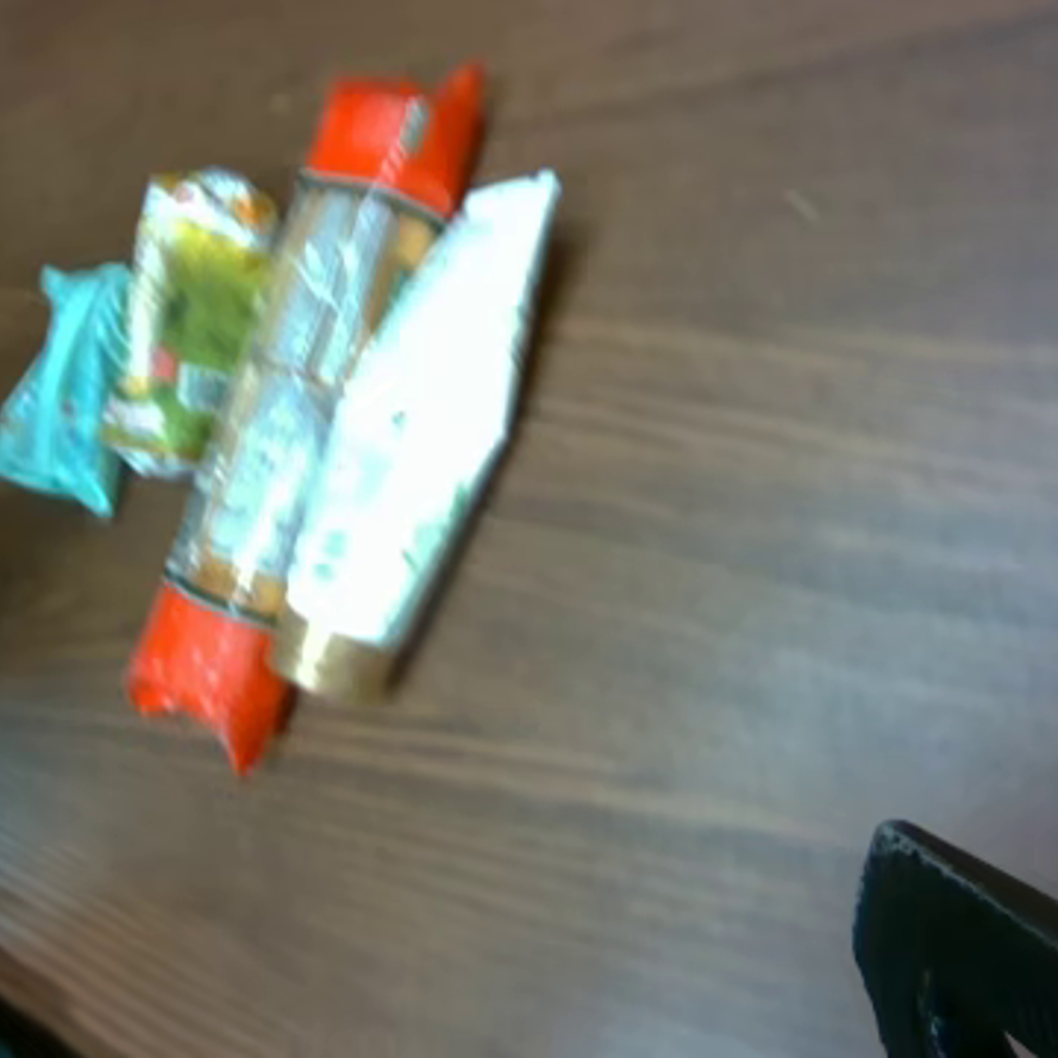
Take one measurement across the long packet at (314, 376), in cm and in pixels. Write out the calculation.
True size: about 27.6 cm
Endpoints: (196, 719), (416, 86)
Apparent size = sqrt((416 - 196)^2 + (719 - 86)^2) = 670 px
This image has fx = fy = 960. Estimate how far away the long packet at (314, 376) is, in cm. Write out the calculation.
Distance from the camera = focal length * true size / apparent size = 960 * 27.6 / 670 = 39.5 cm
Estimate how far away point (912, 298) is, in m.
0.320
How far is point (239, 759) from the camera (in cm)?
39.4
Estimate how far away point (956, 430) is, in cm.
30.7
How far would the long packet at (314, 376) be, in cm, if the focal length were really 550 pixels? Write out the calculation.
Distance from the camera = focal length * true size / apparent size = 550 * 27.6 / 670 = 22.7 cm
